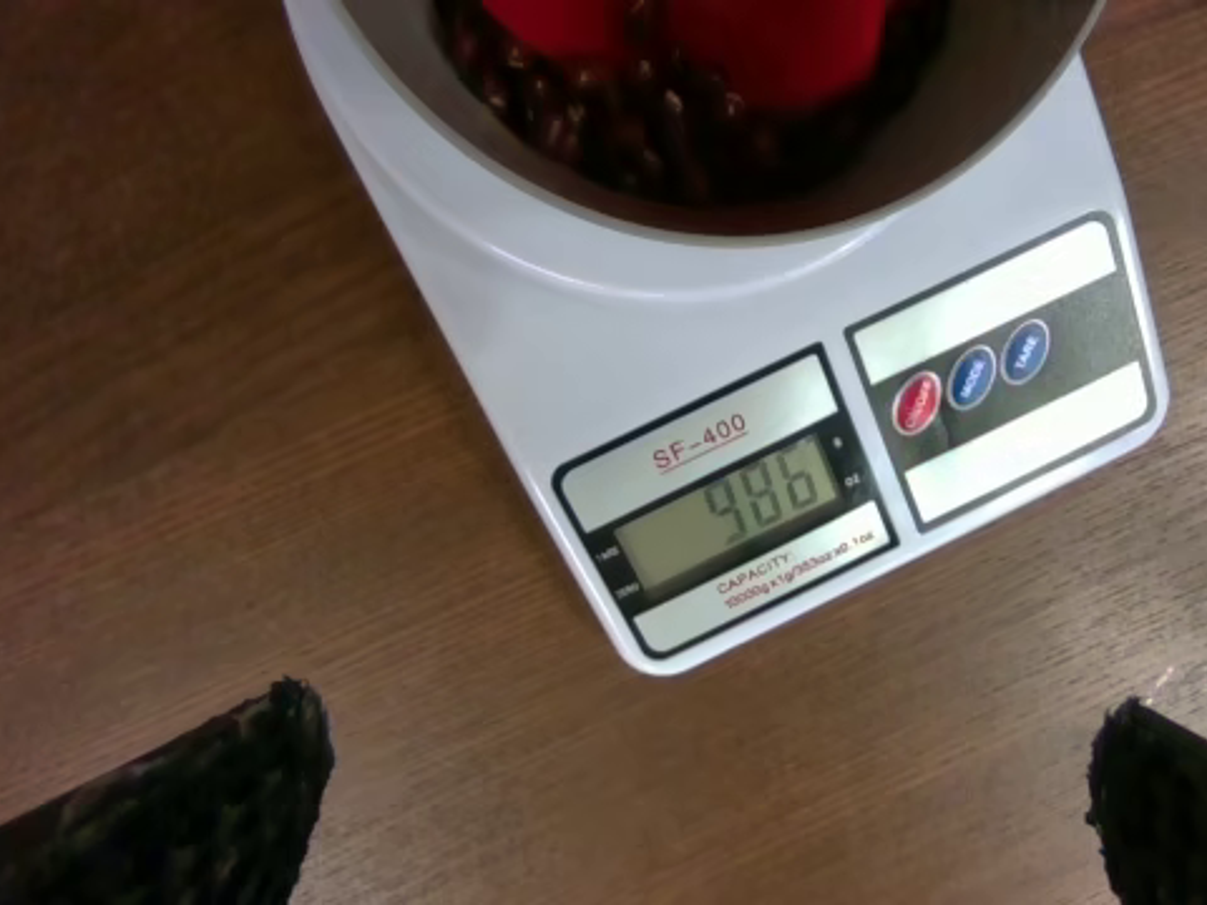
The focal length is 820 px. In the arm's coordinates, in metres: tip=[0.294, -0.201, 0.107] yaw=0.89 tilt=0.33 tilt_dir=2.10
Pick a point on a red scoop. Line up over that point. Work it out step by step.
Red scoop: pixel (793, 49)
Going straight down, the gripper lands at: (672, 537)
Offset right in the picture ≈ 0.020 m
Offset up in the picture ≈ 0.099 m
Picture right, in the arm's axes = (cos(yaw), sin(yaw)) = (cos(0.89), sin(0.89)) = (0.629, 0.777)
Picture up, in the arm's axes = (-sin(yaw), cos(yaw)) = (-0.777, 0.629)
Move = offset right × picture right + offset up × picture up = 0.020 × (0.629, 0.777) + 0.099 × (-0.777, 0.629) = (-0.064, 0.078) m
New position = tip + move = (0.294, -0.201) + (-0.064, 0.078) = (0.230, -0.123) m
Length of the move = √((-0.064)² + 0.078²) = 0.101 m
Already lined up (within 0.02 m)? 0.101 ≥ 0.02, so no
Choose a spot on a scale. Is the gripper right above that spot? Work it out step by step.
Scale: pixel (778, 411)
Going straight down, the gripper lands at: (672, 537)
Offset right in the picture ≈ 0.024 m
Offset up in the picture ≈ 0.030 m
Picture right, in the arm's axes = (cos(yaw), sin(yaw)) = (cos(0.89), sin(0.89)) = (0.629, 0.777)
Picture up, in the arm's axes = (-sin(yaw), cos(yaw)) = (-0.777, 0.629)
Move = offset right × picture right + offset up × picture up = 0.024 × (0.629, 0.777) + 0.030 × (-0.777, 0.629) = (-0.008, 0.038) m
New position = tip + move = (0.294, -0.201) + (-0.008, 0.038) = (0.286, -0.163) m
Length of the move = √((-0.008)² + 0.038²) = 0.039 m
Lined up (within 0.02 m)? 0.039 ≥ 0.02, so no
